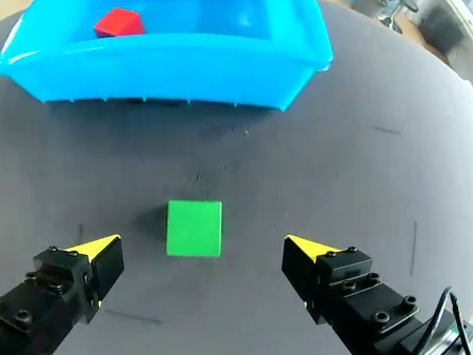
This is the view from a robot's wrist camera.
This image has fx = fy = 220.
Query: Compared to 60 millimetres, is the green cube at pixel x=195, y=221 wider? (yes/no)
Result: No
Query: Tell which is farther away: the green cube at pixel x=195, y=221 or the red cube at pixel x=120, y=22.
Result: The red cube
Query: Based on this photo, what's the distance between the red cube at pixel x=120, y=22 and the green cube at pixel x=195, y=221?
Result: Approximately 161 millimetres
